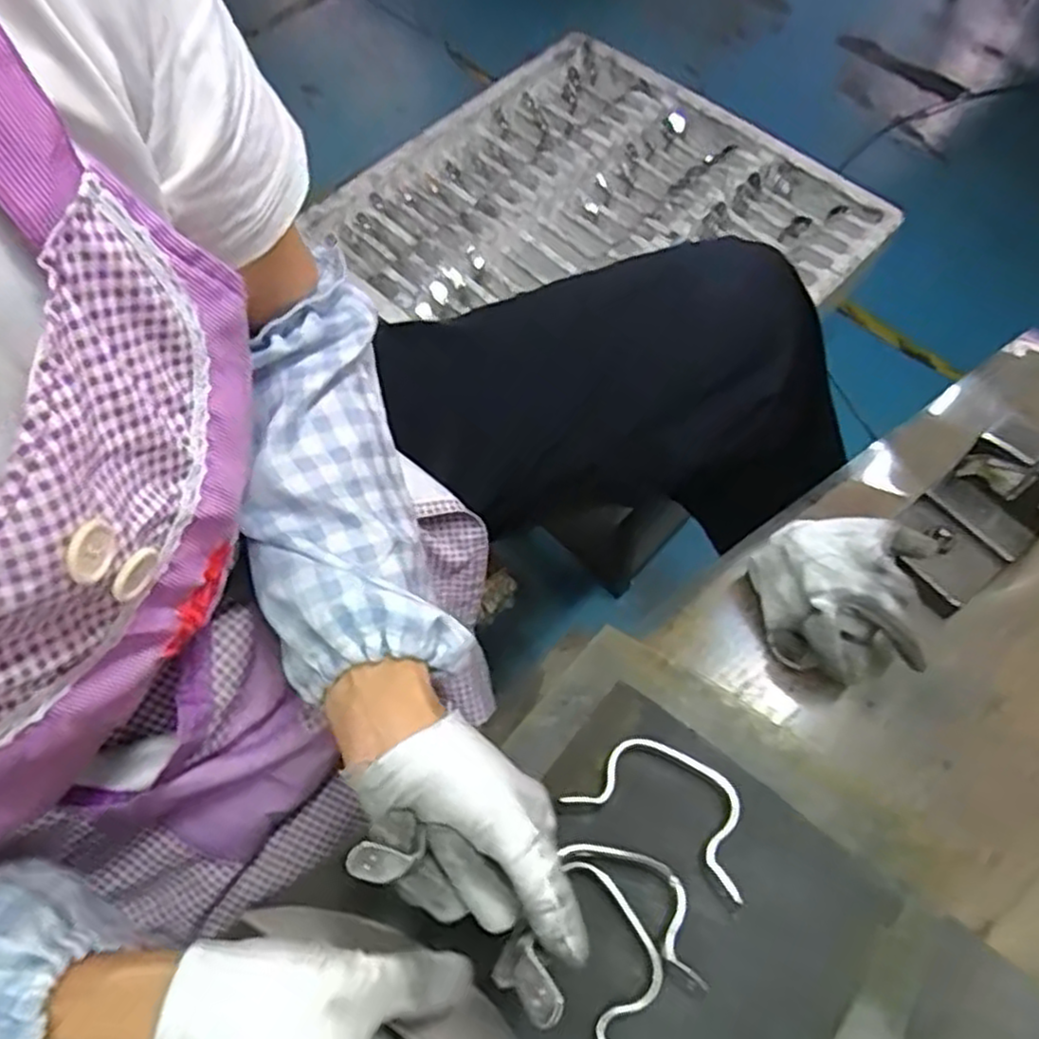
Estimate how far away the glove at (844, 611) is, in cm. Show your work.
Endpoints: (752, 553), (941, 552)
Physical span ≈ 10.7 cm
Apparent span = sqrt((941 - 752)^2 + (553 - 552)^2) = 189 px
Focal length ≈ 750 px
Depth = focal length * physical span / apparent span = 750 * 10.7 / 189 = 42.5 cm
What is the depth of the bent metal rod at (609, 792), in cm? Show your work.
Endpoints: (557, 801), (743, 902)
Physical span ≈ 11.1 cm
Apparent span = sqrt((743 - 557)^2 + (902 - 801)^2) = 212 px
Depth = focal length * physical span / apparent span = 750 * 11.1 / 212 = 39.3 cm
